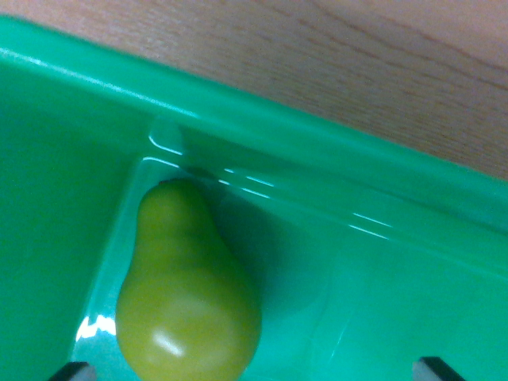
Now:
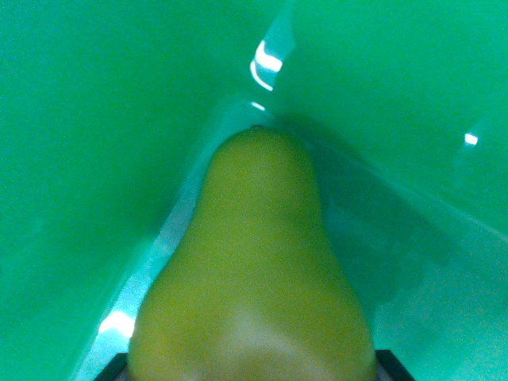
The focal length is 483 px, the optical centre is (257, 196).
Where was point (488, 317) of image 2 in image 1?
[330, 269]
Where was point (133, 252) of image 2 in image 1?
[94, 268]
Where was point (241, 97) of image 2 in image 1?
[147, 155]
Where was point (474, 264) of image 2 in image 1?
[315, 237]
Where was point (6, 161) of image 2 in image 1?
[3, 232]
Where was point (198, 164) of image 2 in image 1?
[127, 203]
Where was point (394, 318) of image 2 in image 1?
[272, 281]
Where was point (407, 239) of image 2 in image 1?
[271, 228]
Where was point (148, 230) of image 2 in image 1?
[102, 252]
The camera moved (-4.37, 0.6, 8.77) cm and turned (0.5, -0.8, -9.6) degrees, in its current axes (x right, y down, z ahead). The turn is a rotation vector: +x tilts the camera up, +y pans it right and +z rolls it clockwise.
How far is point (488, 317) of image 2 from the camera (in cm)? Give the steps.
Match in image 1: (330, 269)
Lens distortion: small
Without the rotation = (330, 269) rotated by (-0.5, 0.8, 9.6) degrees = (323, 285)
Disparity in x = 323 - 488 = -165 px
Pixels from centre = 323 - 257 = 66 px
Depth = (focal length · move right - pixels from centre · move ahead) / disparity = (483 · (-4.37) - 66 · 8.77) / (-165) = (-2110.71 - 578.82) / (-165) = -2689.53 / (-165) = 16.3 cm
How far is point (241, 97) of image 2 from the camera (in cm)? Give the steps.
Match in image 1: (147, 155)
Lens distortion: small
Without the rotation = (147, 155) rotated by (-0.5, 0.8, 9.6) degrees = (162, 142)
Disparity in x = 162 - 241 = -79 px
Pixels from centre = 162 - 257 = -95 px
Depth = (focal length · move right - pixels from centre · move ahead) / disparity = (483 · (-4.37) - (-95) · 8.77) / (-79) = (-2110.71 - (-833.15)) / (-79) = -1277.56 / (-79) = 16.2 cm
